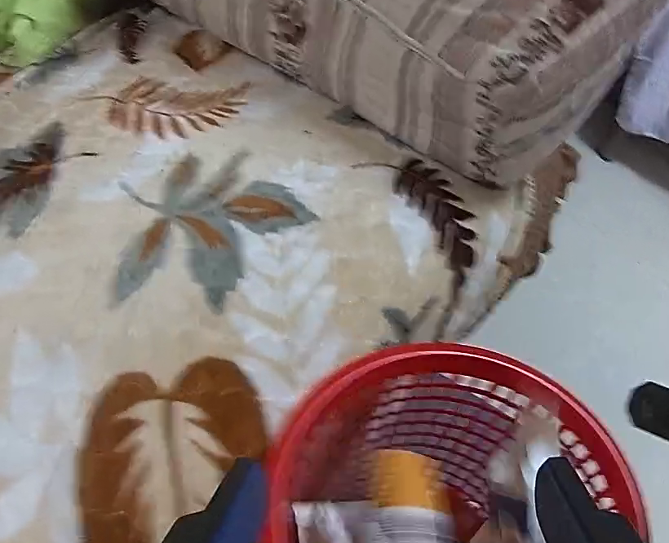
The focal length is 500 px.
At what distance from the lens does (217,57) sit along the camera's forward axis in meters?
0.58

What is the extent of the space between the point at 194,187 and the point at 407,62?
0.635ft

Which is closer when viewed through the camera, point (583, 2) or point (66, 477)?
point (66, 477)

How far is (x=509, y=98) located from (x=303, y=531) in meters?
0.32

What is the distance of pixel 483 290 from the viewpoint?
0.45 metres

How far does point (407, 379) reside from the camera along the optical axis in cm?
28.0

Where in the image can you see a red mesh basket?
[618,494]

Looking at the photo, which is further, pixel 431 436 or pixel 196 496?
pixel 431 436

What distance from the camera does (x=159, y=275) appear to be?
0.29 meters

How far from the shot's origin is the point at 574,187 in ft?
4.67

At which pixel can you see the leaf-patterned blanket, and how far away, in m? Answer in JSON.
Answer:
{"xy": [63, 249], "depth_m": 0.298}

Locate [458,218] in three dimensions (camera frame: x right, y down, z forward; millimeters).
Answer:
(102, -45, 406)

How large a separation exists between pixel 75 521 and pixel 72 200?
0.24 metres

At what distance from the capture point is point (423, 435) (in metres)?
0.30

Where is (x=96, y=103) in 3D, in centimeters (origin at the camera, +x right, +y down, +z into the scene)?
(-24.4, -17.4, 45.1)

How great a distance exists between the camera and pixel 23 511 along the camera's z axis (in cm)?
17.9

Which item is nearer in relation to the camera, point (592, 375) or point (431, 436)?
point (431, 436)

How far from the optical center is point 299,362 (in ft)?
0.91

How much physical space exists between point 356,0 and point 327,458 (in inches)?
14.46
